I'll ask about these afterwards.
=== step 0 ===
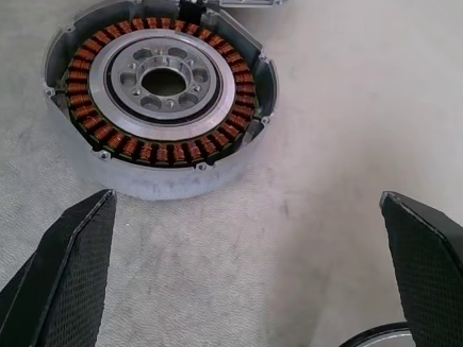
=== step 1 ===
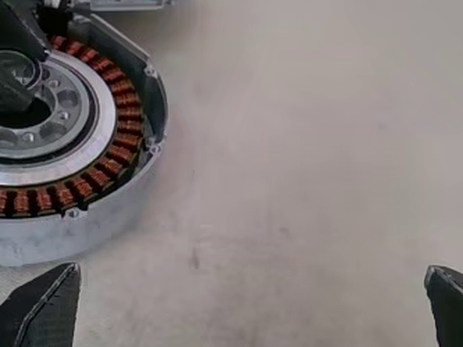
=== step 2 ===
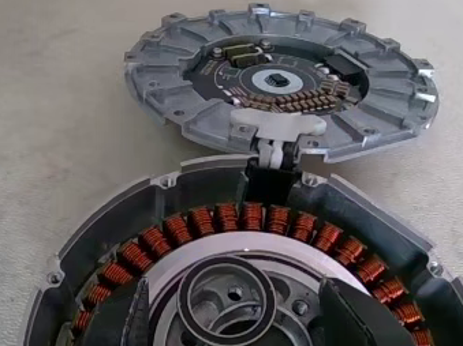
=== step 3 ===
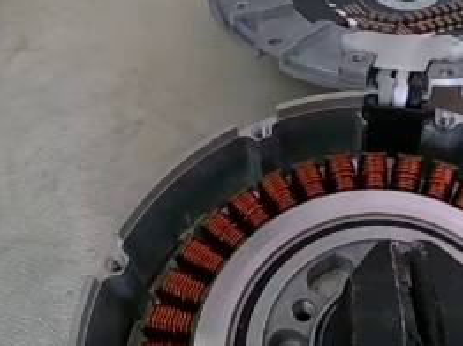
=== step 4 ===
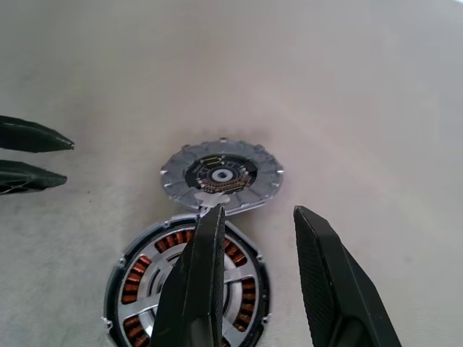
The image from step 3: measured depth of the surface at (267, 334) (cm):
11
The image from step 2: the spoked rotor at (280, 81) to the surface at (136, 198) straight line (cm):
7
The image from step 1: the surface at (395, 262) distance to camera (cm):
19
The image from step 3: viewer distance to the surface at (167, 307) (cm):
11
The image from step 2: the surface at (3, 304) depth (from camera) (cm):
13
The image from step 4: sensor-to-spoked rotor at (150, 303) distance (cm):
15
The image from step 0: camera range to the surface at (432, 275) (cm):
9
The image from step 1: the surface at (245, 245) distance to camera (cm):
18
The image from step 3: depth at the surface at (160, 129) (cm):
16
